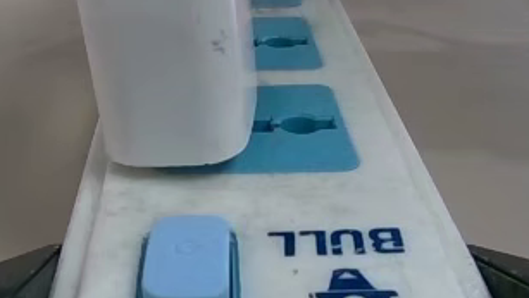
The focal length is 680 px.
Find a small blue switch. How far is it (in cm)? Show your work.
Pixel: (188, 264)
Opposite edges: (142, 271), (235, 271)
Size in pixels = 235 - 142 = 93 px
Physical size ≈ 1.2 cm
Distance = focal length · physical size / size in pixels = 680 · 1.2 / 93 = 8.8 cm
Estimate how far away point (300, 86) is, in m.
0.135
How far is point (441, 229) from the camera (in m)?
0.096
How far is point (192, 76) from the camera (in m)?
0.099
